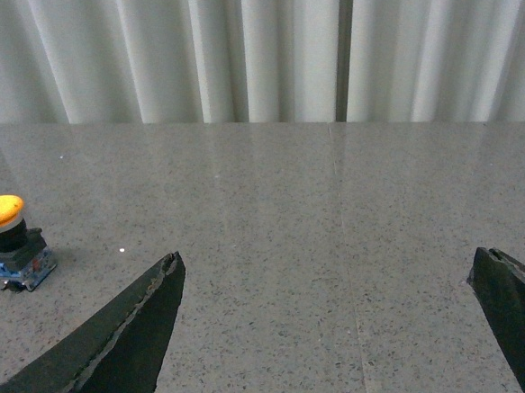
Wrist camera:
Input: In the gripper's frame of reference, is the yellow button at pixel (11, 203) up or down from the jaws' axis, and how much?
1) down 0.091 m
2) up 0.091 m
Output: 1
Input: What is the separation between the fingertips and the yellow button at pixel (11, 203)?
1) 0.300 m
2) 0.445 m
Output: 1
